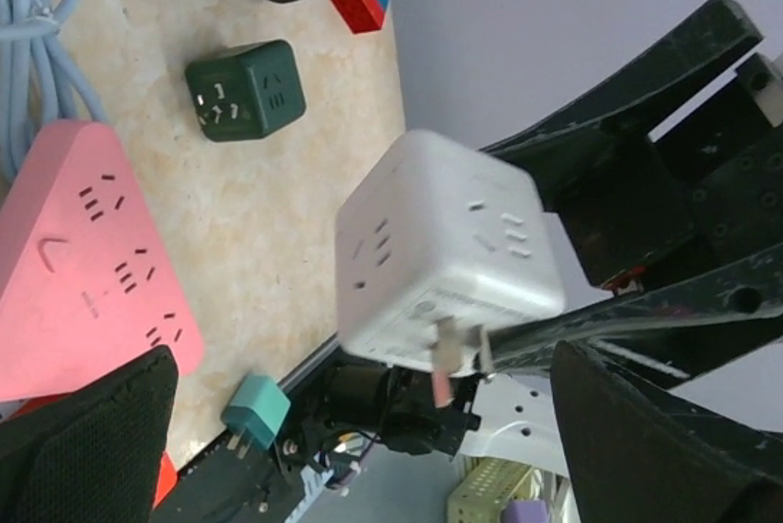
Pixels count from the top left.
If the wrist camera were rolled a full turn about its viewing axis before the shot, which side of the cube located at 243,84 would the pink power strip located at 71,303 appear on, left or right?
left
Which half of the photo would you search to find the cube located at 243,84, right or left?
left
